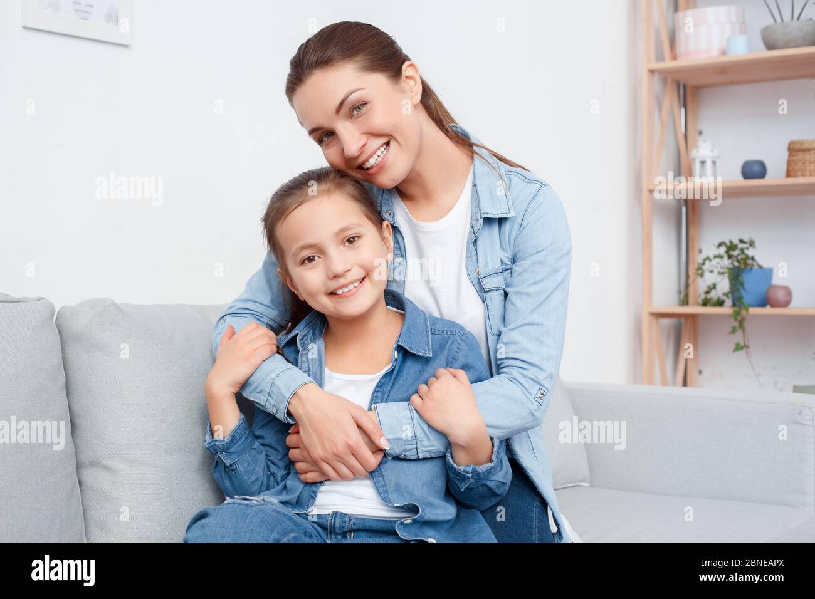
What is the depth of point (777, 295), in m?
3.033
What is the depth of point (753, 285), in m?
3.088
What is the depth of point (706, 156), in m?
3.203
